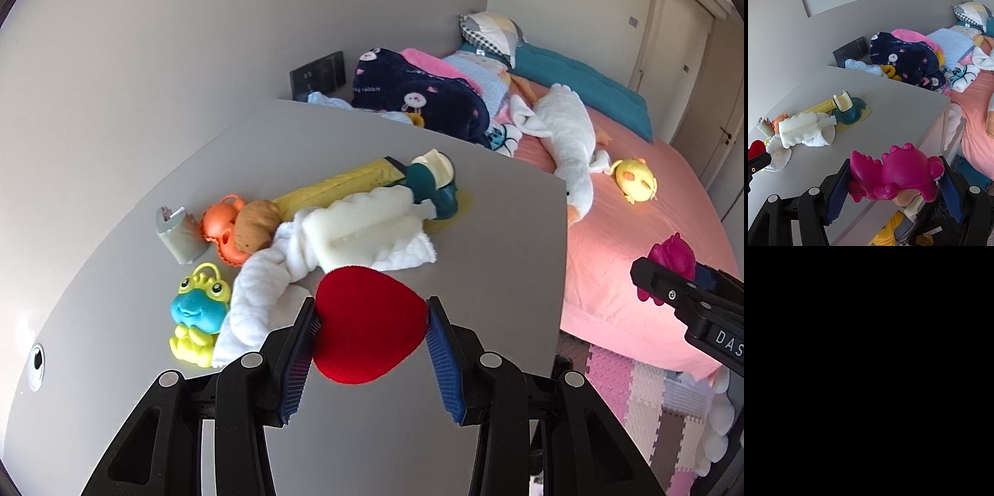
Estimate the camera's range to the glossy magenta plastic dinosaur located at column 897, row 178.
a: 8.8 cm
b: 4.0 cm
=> a
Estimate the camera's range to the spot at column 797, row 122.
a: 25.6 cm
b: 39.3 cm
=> a
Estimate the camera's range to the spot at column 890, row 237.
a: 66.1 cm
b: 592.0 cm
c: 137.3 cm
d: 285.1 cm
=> a
